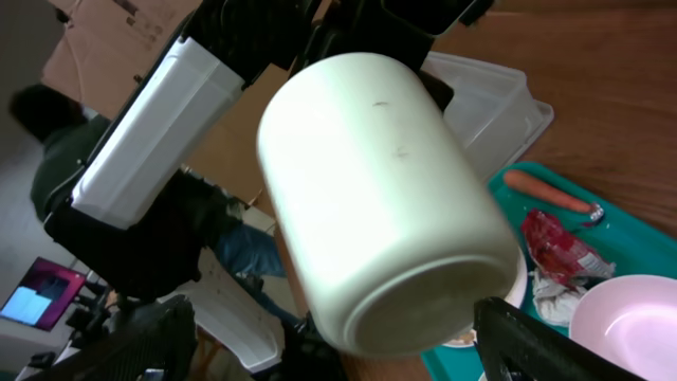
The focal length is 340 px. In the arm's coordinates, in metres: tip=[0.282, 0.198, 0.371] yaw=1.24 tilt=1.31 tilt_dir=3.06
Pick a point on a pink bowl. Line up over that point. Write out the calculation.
Pink bowl: pixel (624, 321)
Going straight down, the gripper lands at: (363, 328)
Offset right in the picture ≈ 0.046 m
Offset up in the picture ≈ 0.106 m
Picture right, in the arm's axes = (cos(yaw), sin(yaw)) = (cos(1.24), sin(1.24)) = (0.325, 0.946)
Picture up, in the arm's axes = (-sin(yaw), cos(yaw)) = (-0.946, 0.325)
Move = offset right * picture right + offset up * picture up = 0.046 * (0.325, 0.946) + 0.106 * (-0.946, 0.325) = (-0.085, 0.078) m
Goal = tip + move = (0.282, 0.198) + (-0.085, 0.078) = (0.197, 0.276) m
Length of the move = sqrt((-0.085)^2 + 0.078^2) = 0.115 m
Already lined up (within 0.02 m)? 0.115 >= 0.02, so no
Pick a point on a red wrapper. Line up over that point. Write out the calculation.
Red wrapper: pixel (569, 262)
Going straight down, the gripper lands at: (363, 328)
Offset right in the picture ≈ 0.029 m
Offset up in the picture ≈ 0.176 m
Picture right, in the arm's axes = (cos(yaw), sin(yaw)) = (cos(1.24), sin(1.24)) = (0.325, 0.946)
Picture up, in the arm's axes = (-sin(yaw), cos(yaw)) = (-0.946, 0.325)
Move = offset right * picture right + offset up * picture up = 0.029 * (0.325, 0.946) + 0.176 * (-0.946, 0.325) = (-0.157, 0.085) m
Goal = tip + move = (0.282, 0.198) + (-0.157, 0.085) = (0.125, 0.283) m
Length of the move = sqrt((-0.157)^2 + 0.085^2) = 0.179 m
Already lined up (within 0.02 m)? 0.179 >= 0.02, so no
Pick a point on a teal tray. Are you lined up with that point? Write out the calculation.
Teal tray: pixel (628, 242)
Going straight down, the gripper lands at: (363, 328)
Offset right in the picture ≈ 0.089 m
Offset up in the picture ≈ 0.184 m
Picture right, in the arm's axes = (cos(yaw), sin(yaw)) = (cos(1.24), sin(1.24)) = (0.325, 0.946)
Picture up, in the arm's axes = (-sin(yaw), cos(yaw)) = (-0.946, 0.325)
Move = offset right * picture right + offset up * picture up = 0.089 * (0.325, 0.946) + 0.184 * (-0.946, 0.325) = (-0.145, 0.144) m
Goal = tip + move = (0.282, 0.198) + (-0.145, 0.144) = (0.137, 0.342) m
Length of the move = sqrt((-0.145)^2 + 0.144^2) = 0.204 m
Lined up (within 0.02 m)? 0.204 >= 0.02, so no
